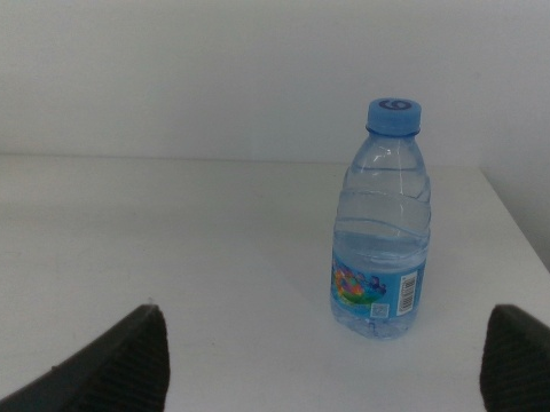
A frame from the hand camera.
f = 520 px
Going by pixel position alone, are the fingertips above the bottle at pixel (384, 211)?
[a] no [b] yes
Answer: [a]
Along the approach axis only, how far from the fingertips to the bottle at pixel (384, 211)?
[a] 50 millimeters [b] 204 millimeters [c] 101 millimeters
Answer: [b]
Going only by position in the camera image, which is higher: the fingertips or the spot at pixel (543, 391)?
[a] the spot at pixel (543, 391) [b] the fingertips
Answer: [b]
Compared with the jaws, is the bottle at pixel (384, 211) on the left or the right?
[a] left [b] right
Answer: [b]
